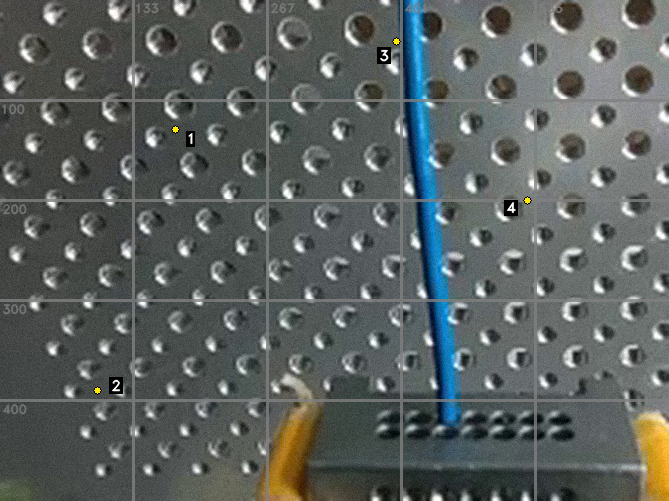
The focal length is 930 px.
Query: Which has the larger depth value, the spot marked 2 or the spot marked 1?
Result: Given the spot marked 2 and the spot marked 1, the farther one from the lens is the spot marked 2.
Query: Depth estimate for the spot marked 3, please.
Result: The spot marked 3 is at a depth of 27.9 cm.
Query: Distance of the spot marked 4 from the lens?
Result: The distance between the camera and the spot marked 4 comes out to 29.5 cm.
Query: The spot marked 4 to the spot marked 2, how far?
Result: The actual distance between the spot marked 4 and the spot marked 2 is close to 18.1 cm.
